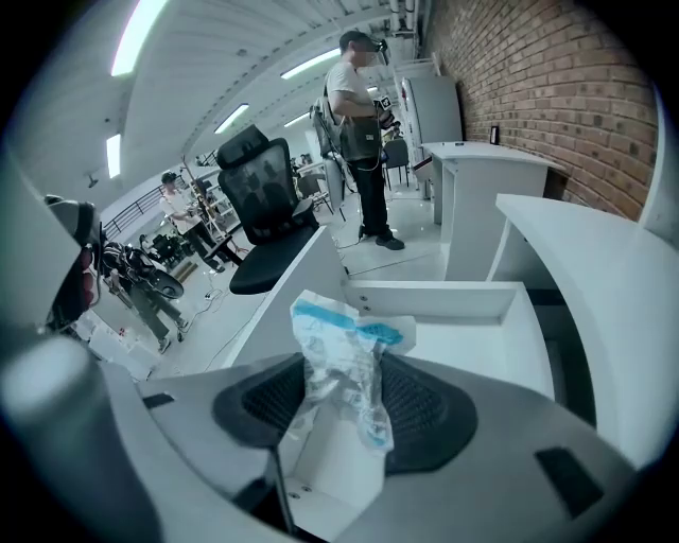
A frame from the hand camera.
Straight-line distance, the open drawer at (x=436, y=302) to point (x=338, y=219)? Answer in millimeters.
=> 2165mm
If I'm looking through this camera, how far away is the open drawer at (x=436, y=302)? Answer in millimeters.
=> 238mm, roughly.
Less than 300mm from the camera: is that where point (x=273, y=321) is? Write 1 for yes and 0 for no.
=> 1
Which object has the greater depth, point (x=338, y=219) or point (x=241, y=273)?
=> Looks like point (x=338, y=219).
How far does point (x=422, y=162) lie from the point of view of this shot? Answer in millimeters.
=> I'd estimate 1276mm.
